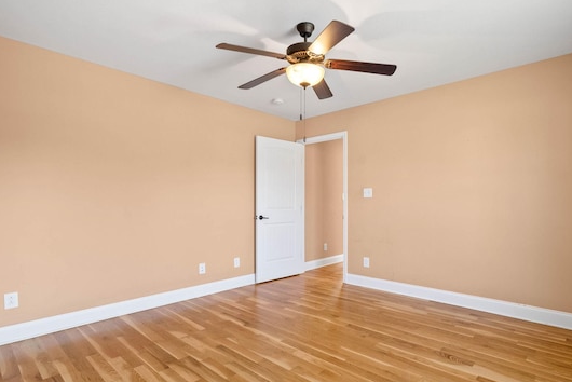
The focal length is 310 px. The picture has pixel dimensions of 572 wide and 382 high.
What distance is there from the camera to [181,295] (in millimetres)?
3795

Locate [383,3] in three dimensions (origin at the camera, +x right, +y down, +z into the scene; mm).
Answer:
(684, -1299, 2144)

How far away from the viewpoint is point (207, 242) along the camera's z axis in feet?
13.4

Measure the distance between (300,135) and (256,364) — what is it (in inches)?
148

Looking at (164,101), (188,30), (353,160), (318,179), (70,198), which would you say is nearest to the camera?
(188,30)

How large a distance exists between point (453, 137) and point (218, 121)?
2.97 metres

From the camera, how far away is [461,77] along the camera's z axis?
3340mm

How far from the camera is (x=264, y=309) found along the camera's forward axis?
3.41 metres

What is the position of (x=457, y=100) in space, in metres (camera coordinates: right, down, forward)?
(1.97, -1.03, 3.46)

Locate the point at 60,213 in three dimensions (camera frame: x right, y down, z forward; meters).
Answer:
(-2.09, 0.21, 3.04)

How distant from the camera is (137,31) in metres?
2.64

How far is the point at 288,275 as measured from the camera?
4.91 metres

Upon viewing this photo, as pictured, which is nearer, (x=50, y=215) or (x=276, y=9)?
(x=276, y=9)

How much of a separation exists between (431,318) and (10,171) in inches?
161

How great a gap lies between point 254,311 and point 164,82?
9.19 ft

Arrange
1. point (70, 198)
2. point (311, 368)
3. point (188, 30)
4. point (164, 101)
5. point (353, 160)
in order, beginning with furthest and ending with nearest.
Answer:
point (353, 160) → point (164, 101) → point (70, 198) → point (188, 30) → point (311, 368)

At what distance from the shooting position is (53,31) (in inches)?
106

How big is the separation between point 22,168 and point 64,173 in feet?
0.97

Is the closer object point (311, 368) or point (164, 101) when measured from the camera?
point (311, 368)

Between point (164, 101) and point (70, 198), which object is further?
point (164, 101)

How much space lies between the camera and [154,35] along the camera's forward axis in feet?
8.77

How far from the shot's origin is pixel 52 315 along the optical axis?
2.94 meters

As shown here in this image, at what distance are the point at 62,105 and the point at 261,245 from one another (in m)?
2.81
